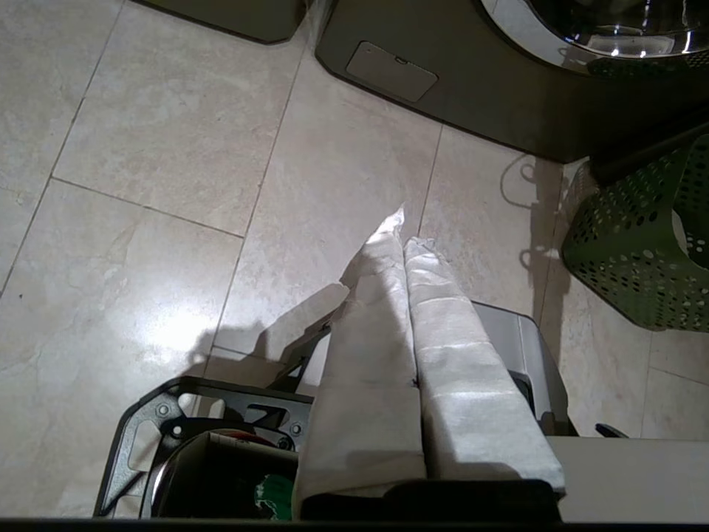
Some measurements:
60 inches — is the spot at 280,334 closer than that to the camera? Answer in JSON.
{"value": true}
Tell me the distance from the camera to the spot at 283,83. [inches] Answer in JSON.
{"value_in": 39.0}
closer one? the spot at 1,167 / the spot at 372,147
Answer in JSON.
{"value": "spot at 1,167"}
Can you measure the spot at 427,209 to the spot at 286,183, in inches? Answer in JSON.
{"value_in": 12.3}
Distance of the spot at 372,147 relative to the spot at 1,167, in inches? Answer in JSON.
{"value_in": 26.7}
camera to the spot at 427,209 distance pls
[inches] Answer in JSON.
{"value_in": 41.6}
